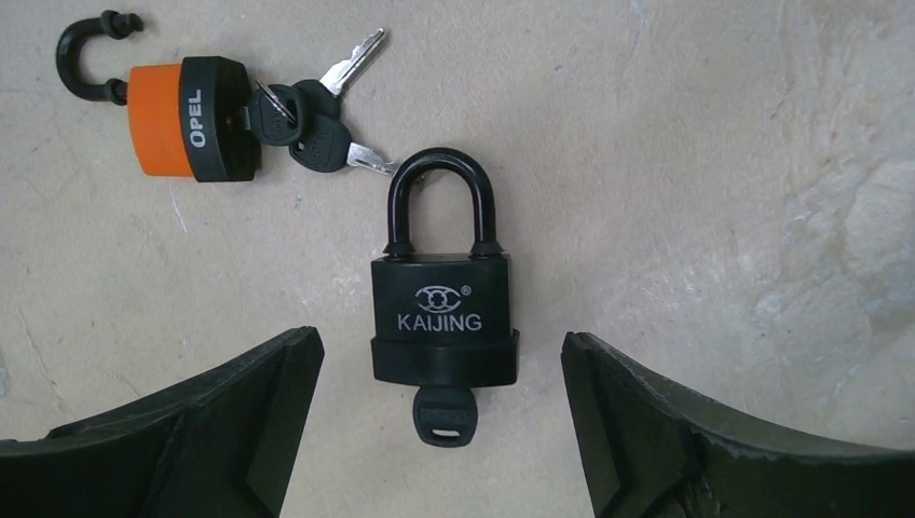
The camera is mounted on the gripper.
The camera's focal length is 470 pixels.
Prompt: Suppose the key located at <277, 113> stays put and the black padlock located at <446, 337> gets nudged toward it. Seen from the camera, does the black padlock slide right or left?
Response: Left.

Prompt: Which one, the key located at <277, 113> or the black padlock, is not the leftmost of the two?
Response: The black padlock.

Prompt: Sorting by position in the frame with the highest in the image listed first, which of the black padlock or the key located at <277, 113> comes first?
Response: The key.

